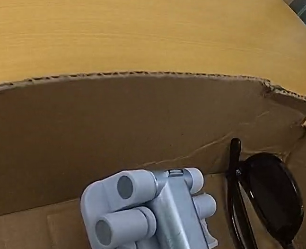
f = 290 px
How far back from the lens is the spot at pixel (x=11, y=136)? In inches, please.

3.9 in

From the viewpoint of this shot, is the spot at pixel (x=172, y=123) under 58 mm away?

No

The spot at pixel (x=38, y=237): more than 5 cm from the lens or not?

Yes

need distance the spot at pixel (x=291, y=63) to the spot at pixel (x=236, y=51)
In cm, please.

12.8 cm

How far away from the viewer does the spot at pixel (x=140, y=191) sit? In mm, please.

90 mm

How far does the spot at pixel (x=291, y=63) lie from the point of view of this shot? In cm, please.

41.3 cm

